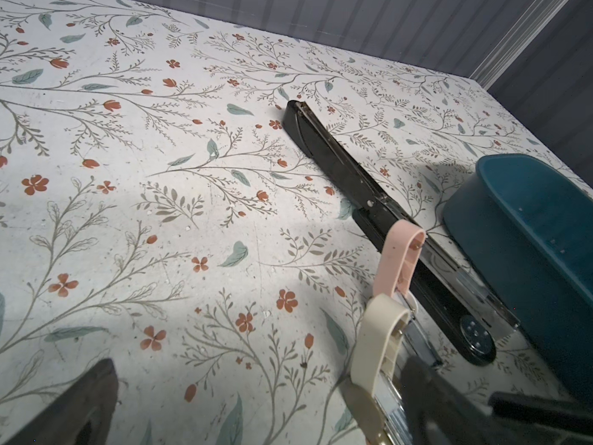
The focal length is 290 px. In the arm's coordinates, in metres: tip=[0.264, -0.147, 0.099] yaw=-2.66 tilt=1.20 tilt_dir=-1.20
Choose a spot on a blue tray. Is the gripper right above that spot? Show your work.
Blue tray: pixel (546, 272)
Spot straight below the gripper: (211, 417)
Offset right in the picture ≈ 0.259 m
Offset up in the picture ≈ 0.094 m
Picture right, in the arm's axes = (cos(yaw), sin(yaw)) = (cos(-2.66), sin(-2.66)) = (-0.886, -0.463)
Picture up, in the arm's axes = (-sin(yaw), cos(yaw)) = (0.463, -0.886)
Move = offset right × picture right + offset up × picture up = 0.259 × (-0.886, -0.463) + 0.094 × (0.463, -0.886) = (-0.186, -0.203) m
New position = tip + move = (0.264, -0.147) + (-0.186, -0.203) = (0.078, -0.350) m
Length of the move = √((-0.186)² + (-0.203)²) = 0.275 m
Lined up (within 0.02 m)? 0.275 ≥ 0.02, so no
